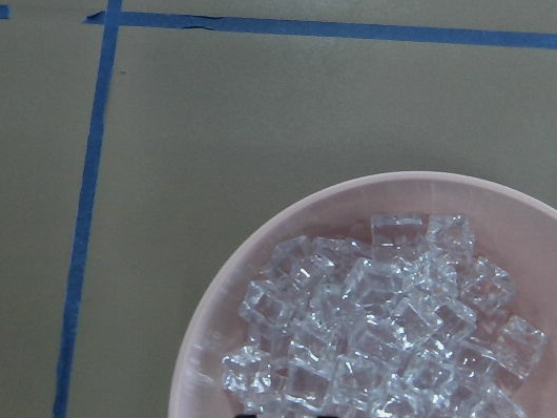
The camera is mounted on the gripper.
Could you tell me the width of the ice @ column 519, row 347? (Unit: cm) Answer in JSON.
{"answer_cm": 2.4}
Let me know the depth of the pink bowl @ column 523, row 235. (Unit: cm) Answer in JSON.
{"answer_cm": 21.4}
